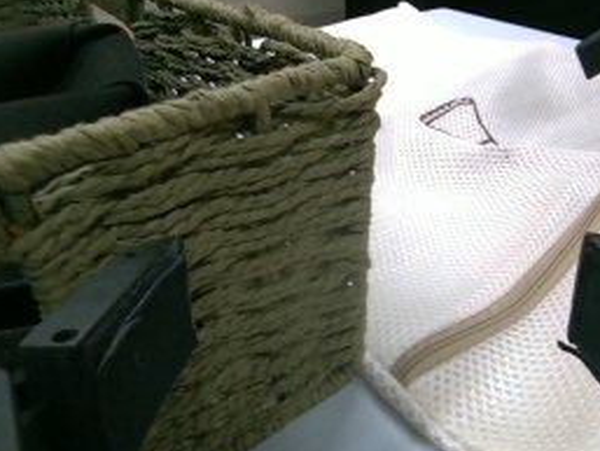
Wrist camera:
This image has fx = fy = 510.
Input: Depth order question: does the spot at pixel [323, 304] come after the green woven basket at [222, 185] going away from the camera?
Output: Yes
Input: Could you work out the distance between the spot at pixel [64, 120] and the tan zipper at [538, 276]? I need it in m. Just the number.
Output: 0.203
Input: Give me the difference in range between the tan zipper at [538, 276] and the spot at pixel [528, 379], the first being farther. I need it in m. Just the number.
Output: 0.038
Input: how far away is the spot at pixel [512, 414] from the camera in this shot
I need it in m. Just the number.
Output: 0.179
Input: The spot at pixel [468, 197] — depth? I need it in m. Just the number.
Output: 0.293
